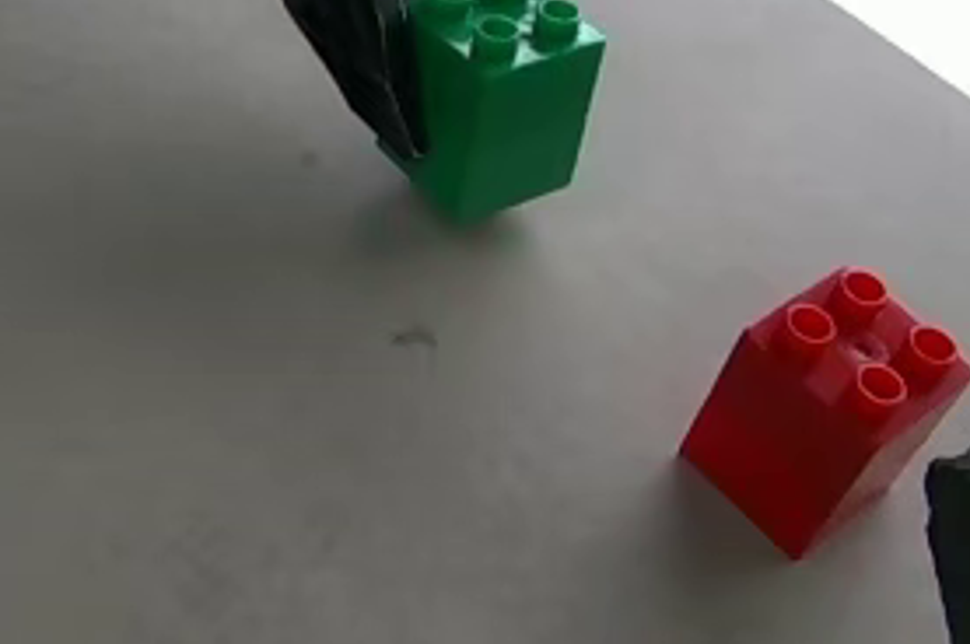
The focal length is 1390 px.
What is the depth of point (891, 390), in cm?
22.5
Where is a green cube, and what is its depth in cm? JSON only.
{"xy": [506, 50], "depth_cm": 26.3}
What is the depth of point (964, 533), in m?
0.09
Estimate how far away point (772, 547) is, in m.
0.25
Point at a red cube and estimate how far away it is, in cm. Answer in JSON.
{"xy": [838, 383], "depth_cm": 22.7}
